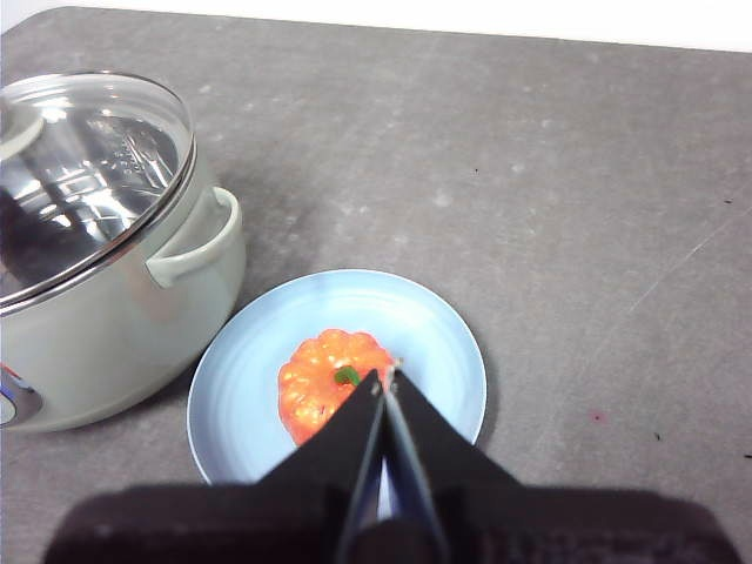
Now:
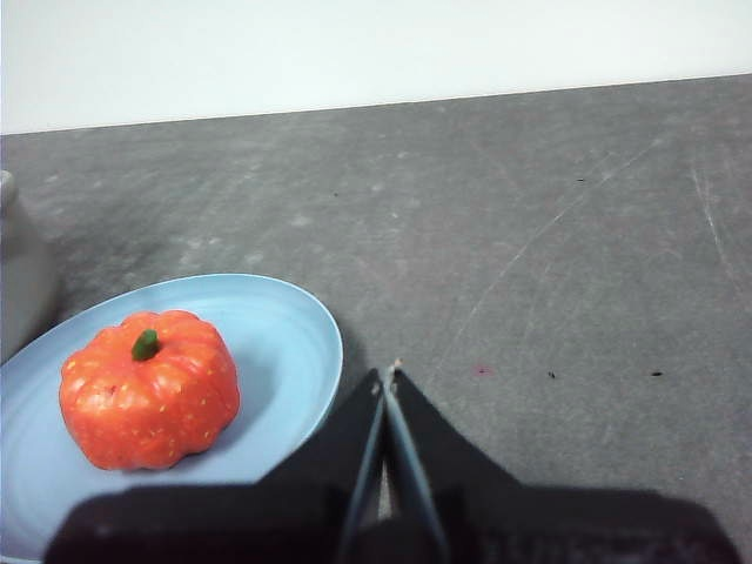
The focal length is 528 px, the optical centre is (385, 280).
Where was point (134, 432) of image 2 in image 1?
hidden
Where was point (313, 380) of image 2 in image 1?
[455, 395]
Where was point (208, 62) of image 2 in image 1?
out of view
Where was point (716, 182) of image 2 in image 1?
out of view
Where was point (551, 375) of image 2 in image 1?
[657, 436]
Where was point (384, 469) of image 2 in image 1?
on the gripper
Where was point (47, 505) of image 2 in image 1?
[261, 462]
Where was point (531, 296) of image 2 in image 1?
[653, 345]
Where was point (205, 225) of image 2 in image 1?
[353, 185]
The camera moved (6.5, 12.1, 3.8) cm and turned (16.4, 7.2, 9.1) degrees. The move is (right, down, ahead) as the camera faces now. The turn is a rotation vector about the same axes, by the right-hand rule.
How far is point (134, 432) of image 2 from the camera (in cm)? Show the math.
In image 1: hidden, so can't triangulate
Estimated depth ≈ 23.4 cm
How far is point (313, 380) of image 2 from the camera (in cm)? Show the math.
In image 1: (455, 395)
Lens distortion: small
With the camera's turn undone = (455, 395) rotated by (-16.4, -7.2, -9.1) degrees = (424, 557)
Disparity in y = 557 - 380 = 177 px
Pixels from centre = 557 - 280 = 277 px
Depth = (focal length * move down - pixels from centre * move ahead) / disparity = (528 * 12.1 - 277 * 3.8) / 177 = (6388.8 - 1052.6) / 177 = 5336.2 / 177 = 30.1 cm
